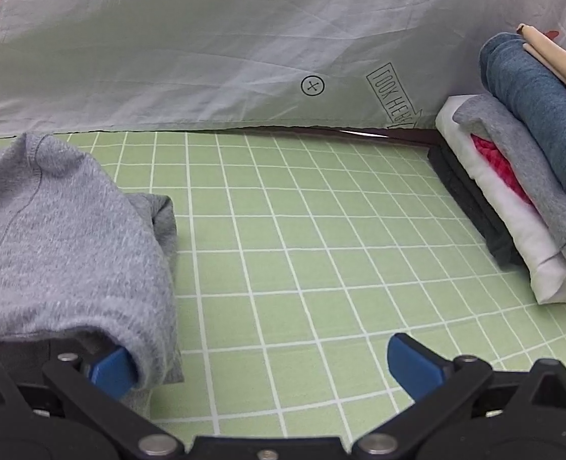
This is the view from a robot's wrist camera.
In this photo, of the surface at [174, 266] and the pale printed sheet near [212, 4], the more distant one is the pale printed sheet near [212, 4].
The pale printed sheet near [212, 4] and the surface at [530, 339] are 49 cm apart.
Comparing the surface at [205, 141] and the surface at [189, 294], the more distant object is the surface at [205, 141].
